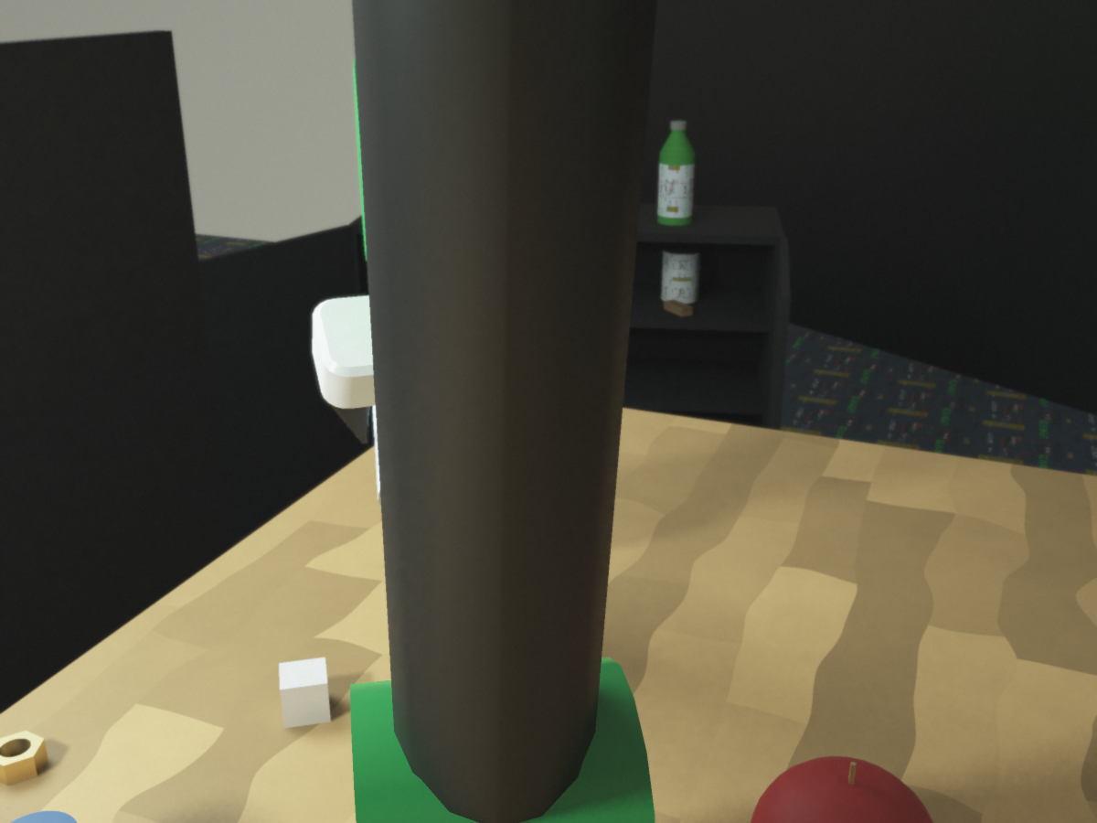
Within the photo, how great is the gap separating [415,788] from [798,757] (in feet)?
1.036

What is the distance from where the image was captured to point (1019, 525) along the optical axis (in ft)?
2.908

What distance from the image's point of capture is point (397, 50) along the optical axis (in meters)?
0.247

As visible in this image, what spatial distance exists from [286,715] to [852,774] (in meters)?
0.324

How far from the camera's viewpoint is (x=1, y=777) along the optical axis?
606mm

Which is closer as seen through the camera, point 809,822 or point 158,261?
point 809,822

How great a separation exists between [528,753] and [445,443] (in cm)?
12.2

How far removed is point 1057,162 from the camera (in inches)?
138.12

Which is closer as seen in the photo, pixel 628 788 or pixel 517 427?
pixel 517 427

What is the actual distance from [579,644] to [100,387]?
943mm

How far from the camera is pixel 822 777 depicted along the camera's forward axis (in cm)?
49.7

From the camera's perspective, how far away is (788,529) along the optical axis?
2.886 feet

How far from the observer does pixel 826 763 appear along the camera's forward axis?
20.00 inches

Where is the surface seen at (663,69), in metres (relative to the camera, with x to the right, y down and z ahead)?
(0.482, -1.439, 4.755)

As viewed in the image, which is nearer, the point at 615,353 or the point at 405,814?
the point at 615,353

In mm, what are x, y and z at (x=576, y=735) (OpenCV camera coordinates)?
(9, 107, 373)

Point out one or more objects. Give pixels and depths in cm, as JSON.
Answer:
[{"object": "cube", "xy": [304, 692], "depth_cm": 64.6}]

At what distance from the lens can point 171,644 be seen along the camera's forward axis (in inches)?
28.83
